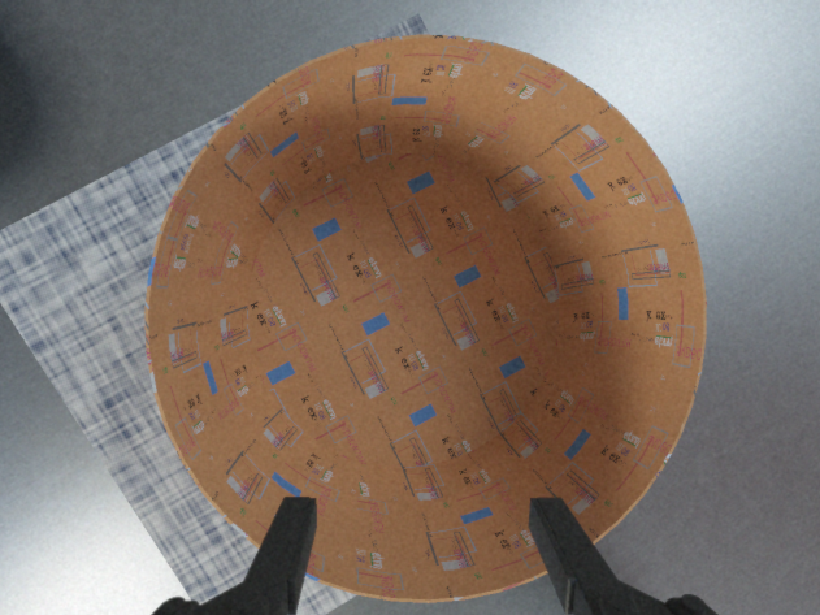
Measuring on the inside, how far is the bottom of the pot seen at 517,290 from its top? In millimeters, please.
Approximately 139 mm.
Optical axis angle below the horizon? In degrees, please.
Approximately 83°.
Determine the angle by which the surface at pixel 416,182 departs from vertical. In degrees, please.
Approximately 90°.
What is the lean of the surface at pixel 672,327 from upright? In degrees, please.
Approximately 1°.
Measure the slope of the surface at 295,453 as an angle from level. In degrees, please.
Approximately 79°.
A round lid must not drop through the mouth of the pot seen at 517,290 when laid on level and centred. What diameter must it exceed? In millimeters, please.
Approximately 257 mm.
